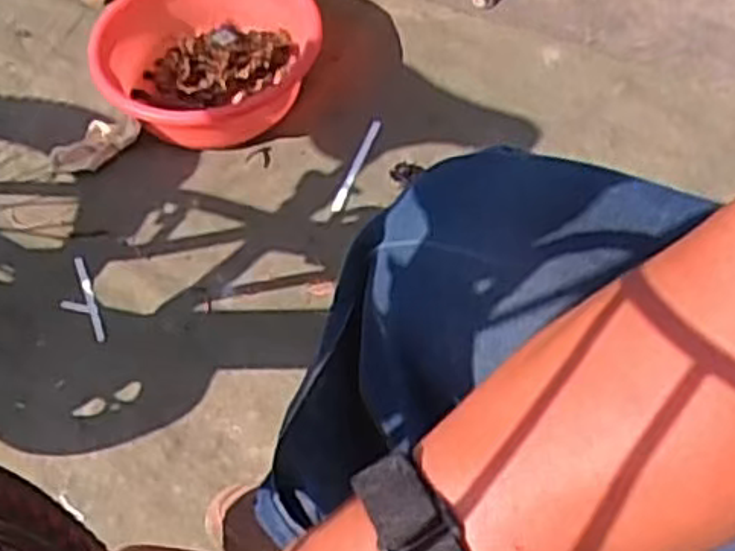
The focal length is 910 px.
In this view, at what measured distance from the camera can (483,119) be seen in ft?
3.54

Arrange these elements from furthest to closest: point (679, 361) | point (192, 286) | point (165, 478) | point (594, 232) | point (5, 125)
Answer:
point (5, 125) → point (192, 286) → point (165, 478) → point (594, 232) → point (679, 361)

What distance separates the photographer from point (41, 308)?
37.05 inches

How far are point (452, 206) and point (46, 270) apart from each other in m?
0.71

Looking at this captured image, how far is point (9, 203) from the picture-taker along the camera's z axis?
1.03 metres

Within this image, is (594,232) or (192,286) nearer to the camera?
(594,232)

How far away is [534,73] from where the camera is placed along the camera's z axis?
1102mm

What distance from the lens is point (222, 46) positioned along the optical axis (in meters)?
1.13

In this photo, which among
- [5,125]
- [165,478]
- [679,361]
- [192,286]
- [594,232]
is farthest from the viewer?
[5,125]

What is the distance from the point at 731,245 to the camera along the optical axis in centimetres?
29.4

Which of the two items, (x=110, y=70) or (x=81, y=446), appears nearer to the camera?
(x=81, y=446)

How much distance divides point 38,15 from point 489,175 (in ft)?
3.23

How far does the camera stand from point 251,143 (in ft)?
3.46

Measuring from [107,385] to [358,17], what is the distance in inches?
23.00

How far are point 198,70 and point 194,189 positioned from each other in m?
0.16

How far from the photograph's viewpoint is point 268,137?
41.91 inches

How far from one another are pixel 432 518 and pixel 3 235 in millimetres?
840

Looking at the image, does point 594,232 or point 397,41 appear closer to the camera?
point 594,232

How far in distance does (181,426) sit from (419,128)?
1.480ft

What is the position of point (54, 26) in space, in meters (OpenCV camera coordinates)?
(-0.411, -0.326, 1.179)

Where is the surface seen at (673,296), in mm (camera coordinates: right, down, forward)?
(95, 7, 297)

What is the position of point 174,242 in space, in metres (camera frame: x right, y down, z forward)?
(-0.214, -0.036, 0.999)

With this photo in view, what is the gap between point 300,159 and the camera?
1050 mm
